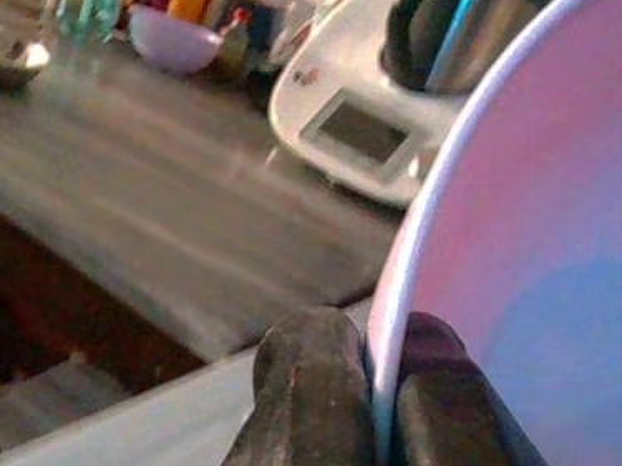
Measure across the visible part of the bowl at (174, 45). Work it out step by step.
Physical span ≈ 12.0 cm
Edge pixels: (129, 29), (212, 59)
Span in pixels = √((212 - 129)² + (59 - 29)²) = 88 px
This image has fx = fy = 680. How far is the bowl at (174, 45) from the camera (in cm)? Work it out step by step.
Depth = focal length × physical span / span in pixels = 680 × 12.0 / 88 = 92.7 cm
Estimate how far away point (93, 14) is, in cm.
90.3
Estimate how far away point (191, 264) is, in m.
0.419
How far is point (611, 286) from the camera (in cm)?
13.3
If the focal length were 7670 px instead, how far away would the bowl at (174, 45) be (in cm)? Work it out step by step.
Depth = focal length × physical span / span in pixels = 7670 × 12.0 / 88 = 1045.9 cm
